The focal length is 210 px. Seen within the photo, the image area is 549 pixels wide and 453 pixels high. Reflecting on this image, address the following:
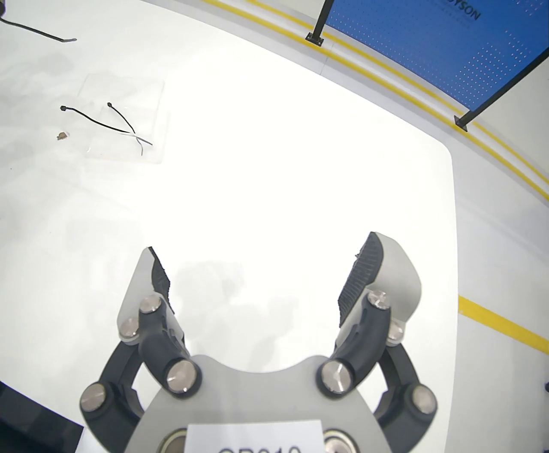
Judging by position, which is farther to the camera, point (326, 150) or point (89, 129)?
point (326, 150)

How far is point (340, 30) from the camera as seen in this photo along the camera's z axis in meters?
1.572

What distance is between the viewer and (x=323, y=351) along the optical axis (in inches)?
8.61

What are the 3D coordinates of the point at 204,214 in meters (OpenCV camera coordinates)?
(-0.073, -0.012, 0.245)

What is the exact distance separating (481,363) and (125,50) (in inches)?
75.17

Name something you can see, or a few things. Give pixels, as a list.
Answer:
- clear sheet (145, 90)

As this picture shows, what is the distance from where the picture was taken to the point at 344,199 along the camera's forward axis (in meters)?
0.303

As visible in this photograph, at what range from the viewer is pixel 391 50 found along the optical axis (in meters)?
1.563

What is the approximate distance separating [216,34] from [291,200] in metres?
0.364

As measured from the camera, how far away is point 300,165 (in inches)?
12.12

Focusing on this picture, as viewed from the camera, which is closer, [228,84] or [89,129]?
[89,129]

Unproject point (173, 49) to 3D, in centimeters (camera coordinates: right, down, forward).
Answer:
(-15.6, -29.3, 33.5)

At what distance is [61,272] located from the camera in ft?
0.627

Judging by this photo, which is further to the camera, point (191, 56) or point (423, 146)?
point (423, 146)

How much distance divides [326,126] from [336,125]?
0.023 metres

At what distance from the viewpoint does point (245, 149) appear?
0.966 ft

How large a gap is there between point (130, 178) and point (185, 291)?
0.474ft

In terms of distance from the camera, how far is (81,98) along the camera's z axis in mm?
262
